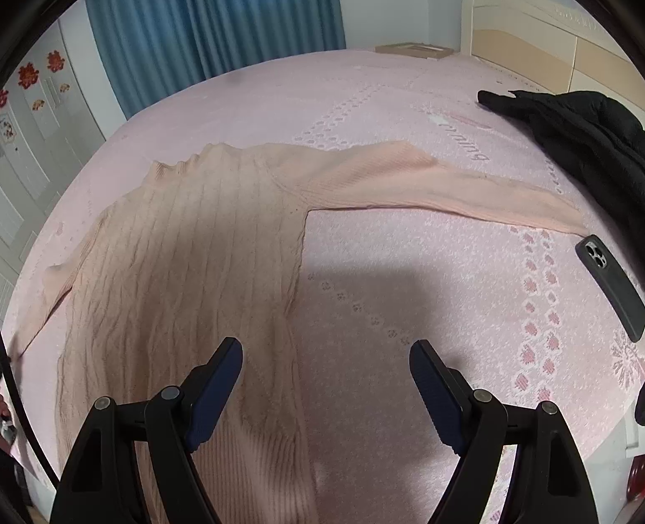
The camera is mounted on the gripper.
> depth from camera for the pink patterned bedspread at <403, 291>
Somewhere near 7.8 in.
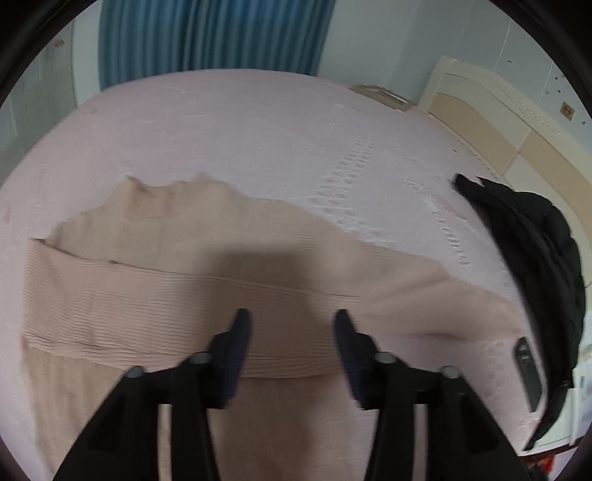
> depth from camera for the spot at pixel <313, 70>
Somewhere near 54.7 in.
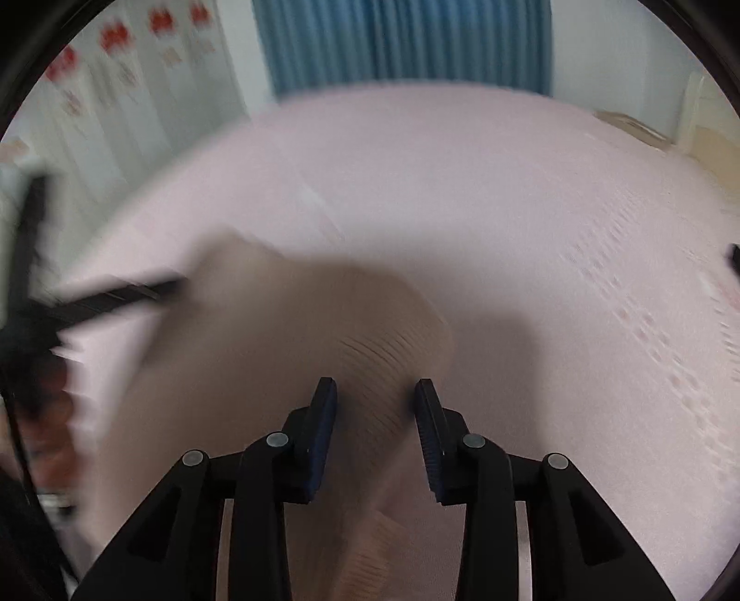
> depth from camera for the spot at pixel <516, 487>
Somewhere near 2.4 in.
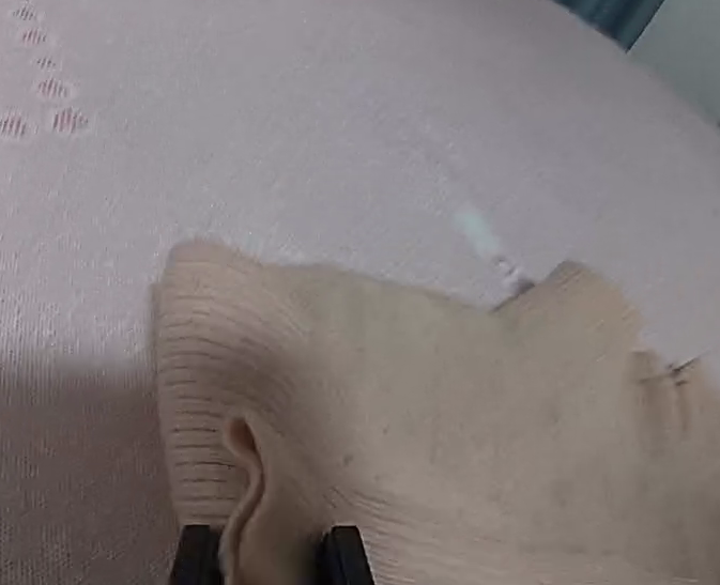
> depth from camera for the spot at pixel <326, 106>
Somewhere near 13.4 in.
